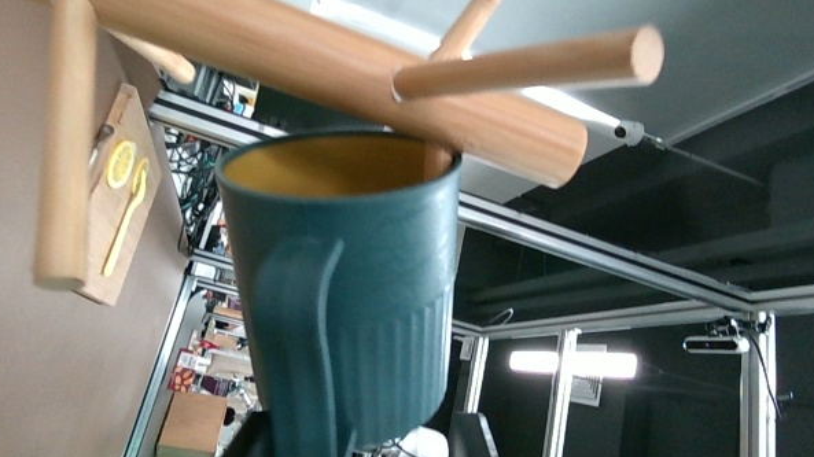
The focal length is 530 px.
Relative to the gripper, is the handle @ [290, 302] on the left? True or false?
true
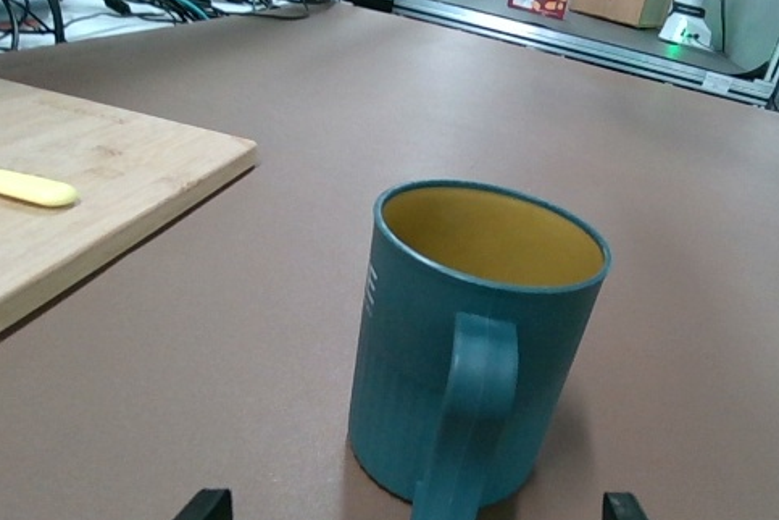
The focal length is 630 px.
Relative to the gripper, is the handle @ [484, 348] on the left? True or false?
false
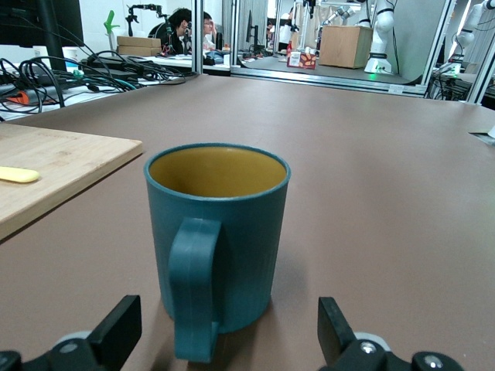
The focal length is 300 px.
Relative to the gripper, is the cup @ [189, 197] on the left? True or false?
true
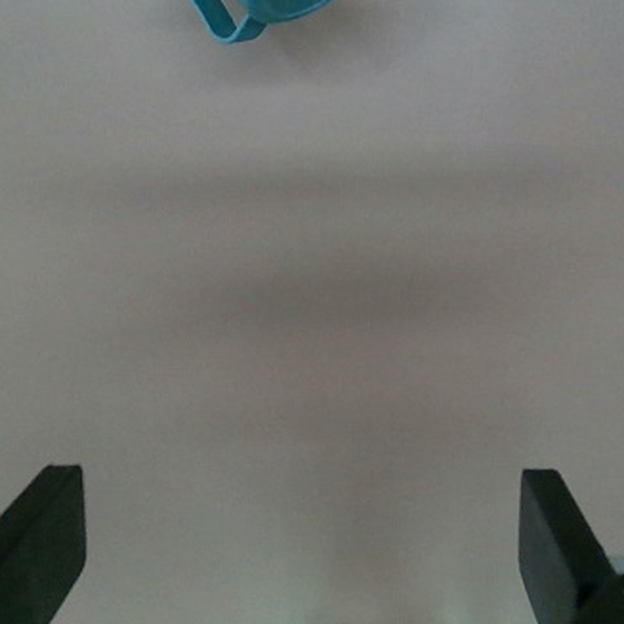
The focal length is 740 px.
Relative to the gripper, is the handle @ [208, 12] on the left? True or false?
true
